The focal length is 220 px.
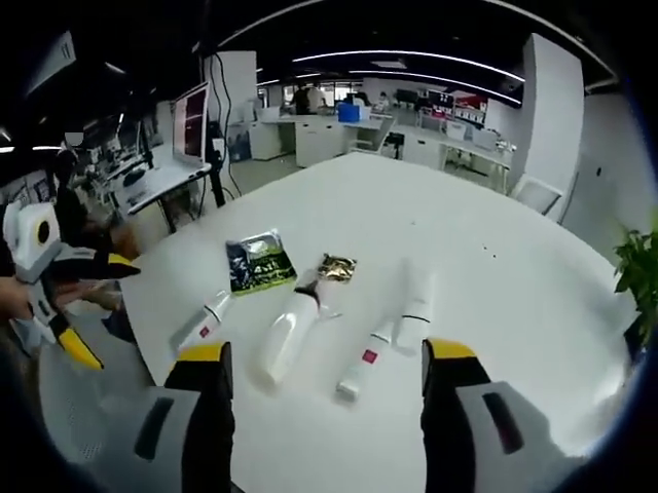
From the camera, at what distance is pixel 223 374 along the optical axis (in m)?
0.074

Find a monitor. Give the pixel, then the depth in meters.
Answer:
(191, 123), 0.473 meters

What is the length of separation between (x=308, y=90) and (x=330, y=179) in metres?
4.278

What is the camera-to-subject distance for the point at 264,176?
291.5 cm

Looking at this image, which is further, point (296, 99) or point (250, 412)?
point (296, 99)

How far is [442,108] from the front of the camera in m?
3.572

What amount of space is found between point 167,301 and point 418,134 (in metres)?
2.636

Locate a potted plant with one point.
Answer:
(643, 272)

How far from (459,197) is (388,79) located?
18.315 ft

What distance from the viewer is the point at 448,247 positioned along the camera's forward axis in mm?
434

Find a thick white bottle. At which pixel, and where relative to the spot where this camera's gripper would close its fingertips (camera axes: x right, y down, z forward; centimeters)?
(283, 340), offset (-6.4, 6.0, 11.6)

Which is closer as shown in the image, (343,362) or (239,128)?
(343,362)

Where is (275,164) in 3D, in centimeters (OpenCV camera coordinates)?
(-86.4, -136.5, 336.9)

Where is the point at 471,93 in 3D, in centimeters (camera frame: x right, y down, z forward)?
(370.1, -390.8, 353.8)

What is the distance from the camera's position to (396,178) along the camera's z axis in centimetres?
77.2

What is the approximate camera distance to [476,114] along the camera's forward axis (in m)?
3.764

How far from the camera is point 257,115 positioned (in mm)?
3168

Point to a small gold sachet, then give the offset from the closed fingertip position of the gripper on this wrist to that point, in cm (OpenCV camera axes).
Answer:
[336,268], offset (0.6, -1.6, 25.7)

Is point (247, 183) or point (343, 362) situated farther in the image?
point (247, 183)

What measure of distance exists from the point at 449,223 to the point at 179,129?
913mm

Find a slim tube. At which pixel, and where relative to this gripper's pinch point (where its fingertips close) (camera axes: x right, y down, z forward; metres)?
(204,320), offset (-0.186, 0.051, 0.132)

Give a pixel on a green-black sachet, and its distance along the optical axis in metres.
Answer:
[259,263], 0.391 metres

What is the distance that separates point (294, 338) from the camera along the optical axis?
9.97 inches
